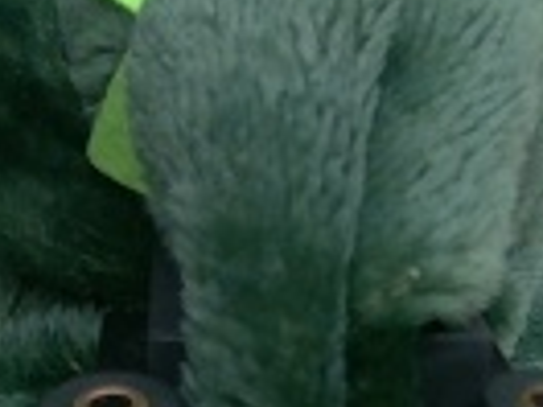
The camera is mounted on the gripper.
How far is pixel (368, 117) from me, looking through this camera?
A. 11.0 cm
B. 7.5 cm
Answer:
B
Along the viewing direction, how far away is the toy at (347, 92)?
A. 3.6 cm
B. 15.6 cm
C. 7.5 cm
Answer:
C
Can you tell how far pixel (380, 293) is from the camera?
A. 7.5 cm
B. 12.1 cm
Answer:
A
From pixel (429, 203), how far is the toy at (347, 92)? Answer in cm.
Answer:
1.1 cm.
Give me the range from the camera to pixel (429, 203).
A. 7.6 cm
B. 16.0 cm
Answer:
A
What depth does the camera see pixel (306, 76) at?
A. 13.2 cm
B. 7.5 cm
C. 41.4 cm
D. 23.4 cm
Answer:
B
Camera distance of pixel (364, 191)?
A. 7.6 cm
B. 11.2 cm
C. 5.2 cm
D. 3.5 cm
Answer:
A
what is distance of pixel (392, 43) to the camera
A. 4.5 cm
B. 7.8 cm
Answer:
B
